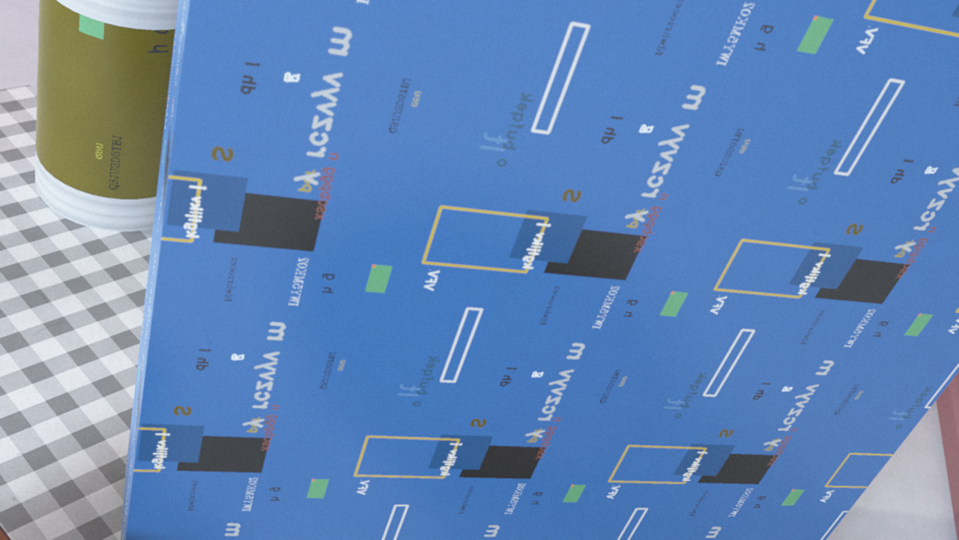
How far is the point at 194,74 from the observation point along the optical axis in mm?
172

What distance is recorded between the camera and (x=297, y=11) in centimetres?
16.8

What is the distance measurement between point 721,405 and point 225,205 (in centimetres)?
13.3

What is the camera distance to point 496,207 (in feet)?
0.67

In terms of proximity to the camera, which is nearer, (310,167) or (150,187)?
(310,167)

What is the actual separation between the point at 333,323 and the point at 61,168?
20.4 cm

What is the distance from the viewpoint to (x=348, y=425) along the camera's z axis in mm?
236

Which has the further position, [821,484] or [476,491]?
[821,484]

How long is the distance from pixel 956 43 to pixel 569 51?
0.249 feet

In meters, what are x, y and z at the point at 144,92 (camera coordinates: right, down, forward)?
(-0.113, -0.060, 0.354)

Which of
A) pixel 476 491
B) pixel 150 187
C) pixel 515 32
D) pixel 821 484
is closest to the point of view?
pixel 515 32

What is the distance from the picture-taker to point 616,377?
243mm

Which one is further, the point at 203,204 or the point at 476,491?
the point at 476,491

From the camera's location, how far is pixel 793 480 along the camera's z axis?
286mm

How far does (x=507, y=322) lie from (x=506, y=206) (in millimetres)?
32

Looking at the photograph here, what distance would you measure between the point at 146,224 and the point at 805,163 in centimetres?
26.3

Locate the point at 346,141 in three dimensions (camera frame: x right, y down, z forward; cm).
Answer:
(-2.4, -2.3, 18.6)

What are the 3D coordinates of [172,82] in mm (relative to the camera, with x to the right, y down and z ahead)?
(-60, -37, 207)

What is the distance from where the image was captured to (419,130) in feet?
0.61

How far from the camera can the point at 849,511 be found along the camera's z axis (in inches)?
15.11

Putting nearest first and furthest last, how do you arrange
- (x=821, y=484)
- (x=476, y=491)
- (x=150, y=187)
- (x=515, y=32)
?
1. (x=515, y=32)
2. (x=476, y=491)
3. (x=821, y=484)
4. (x=150, y=187)

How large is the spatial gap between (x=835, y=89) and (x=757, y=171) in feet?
0.07

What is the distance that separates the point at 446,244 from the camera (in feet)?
0.68
